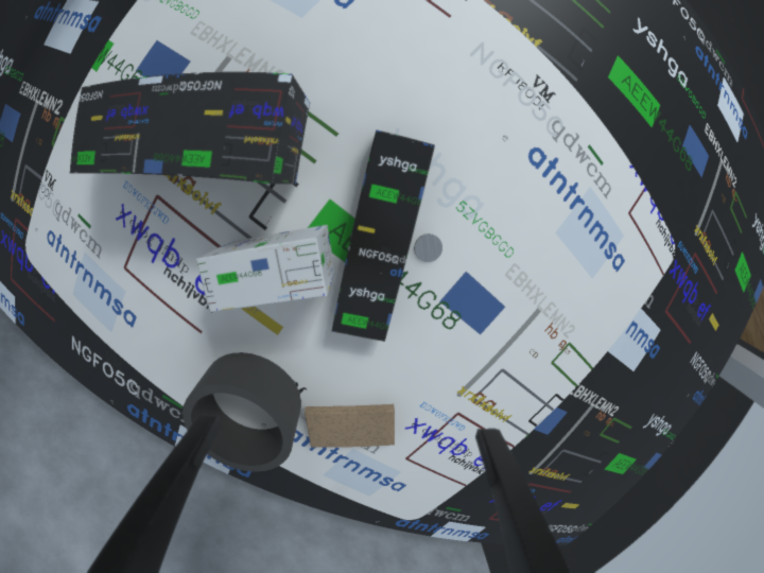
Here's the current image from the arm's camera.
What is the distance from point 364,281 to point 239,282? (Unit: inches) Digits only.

3.2

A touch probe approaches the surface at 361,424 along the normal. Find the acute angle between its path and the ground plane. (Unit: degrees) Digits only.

90

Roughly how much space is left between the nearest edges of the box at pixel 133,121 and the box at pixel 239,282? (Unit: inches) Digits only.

1.2

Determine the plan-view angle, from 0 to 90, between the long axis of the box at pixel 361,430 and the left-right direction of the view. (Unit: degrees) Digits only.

1

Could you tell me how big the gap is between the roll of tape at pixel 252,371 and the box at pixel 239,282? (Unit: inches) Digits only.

2.3

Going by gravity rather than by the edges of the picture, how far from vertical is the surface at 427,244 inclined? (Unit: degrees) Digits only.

90

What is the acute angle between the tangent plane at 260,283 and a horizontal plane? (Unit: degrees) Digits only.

0

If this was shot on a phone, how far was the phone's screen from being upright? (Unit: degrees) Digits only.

72

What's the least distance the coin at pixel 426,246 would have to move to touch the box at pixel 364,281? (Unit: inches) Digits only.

0.3

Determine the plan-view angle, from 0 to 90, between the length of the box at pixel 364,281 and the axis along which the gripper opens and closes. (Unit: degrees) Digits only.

78

